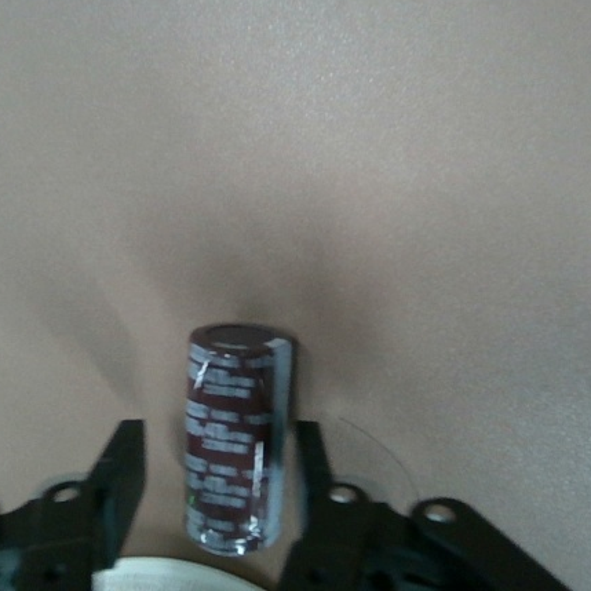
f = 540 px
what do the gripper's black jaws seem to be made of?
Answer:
they look like black plastic or dark-coated metal, with shiny metal screws in them.
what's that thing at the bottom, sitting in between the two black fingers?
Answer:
it's a dark brown cylinder with pale printed text and a light stripe down one side, and it looks like a capacitor.
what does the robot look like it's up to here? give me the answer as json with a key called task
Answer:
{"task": "grasping a small object from a flat surface"}
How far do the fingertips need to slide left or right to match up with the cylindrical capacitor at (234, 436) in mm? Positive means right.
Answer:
+6
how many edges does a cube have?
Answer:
a cube has 12 edges.
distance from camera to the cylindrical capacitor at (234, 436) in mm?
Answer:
146
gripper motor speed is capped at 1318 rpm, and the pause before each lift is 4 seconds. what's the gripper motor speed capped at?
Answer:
the gripper motor speed is capped at 1318 rpm.
